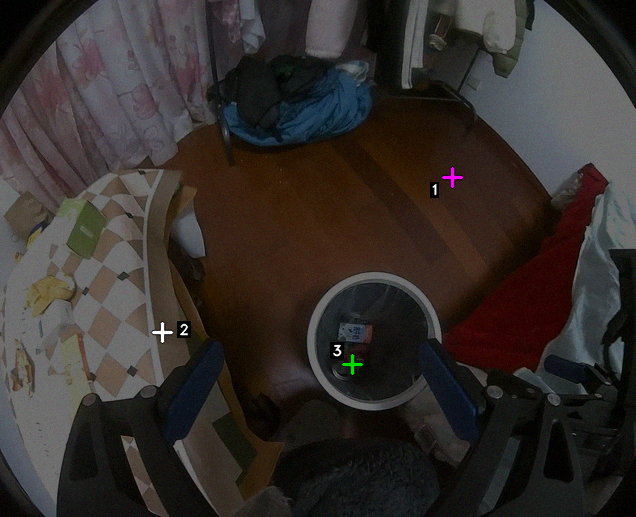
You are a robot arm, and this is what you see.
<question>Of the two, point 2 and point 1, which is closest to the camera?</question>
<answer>point 2</answer>
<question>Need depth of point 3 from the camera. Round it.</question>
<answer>0.53 m</answer>
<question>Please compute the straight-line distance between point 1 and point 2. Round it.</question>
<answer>1.16 m</answer>
